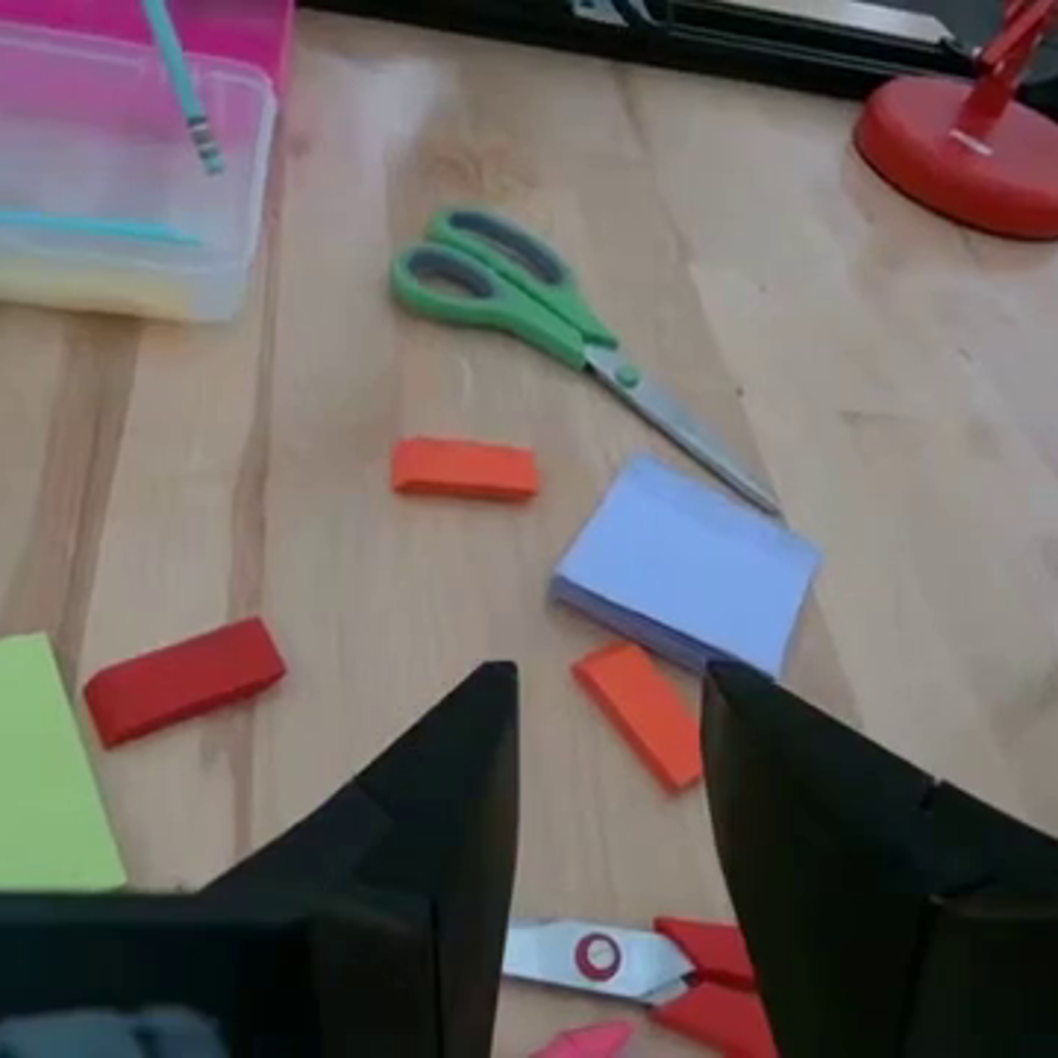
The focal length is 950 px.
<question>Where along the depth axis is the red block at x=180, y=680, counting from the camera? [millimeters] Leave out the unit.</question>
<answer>253</answer>
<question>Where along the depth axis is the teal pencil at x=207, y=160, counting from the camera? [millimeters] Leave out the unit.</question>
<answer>403</answer>
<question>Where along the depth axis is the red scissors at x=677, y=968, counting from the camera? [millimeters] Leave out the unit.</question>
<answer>233</answer>
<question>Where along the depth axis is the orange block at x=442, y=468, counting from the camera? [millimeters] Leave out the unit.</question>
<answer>323</answer>
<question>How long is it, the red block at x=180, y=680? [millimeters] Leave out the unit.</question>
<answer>49</answer>
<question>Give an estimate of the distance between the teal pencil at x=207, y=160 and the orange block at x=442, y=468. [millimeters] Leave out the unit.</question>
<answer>191</answer>
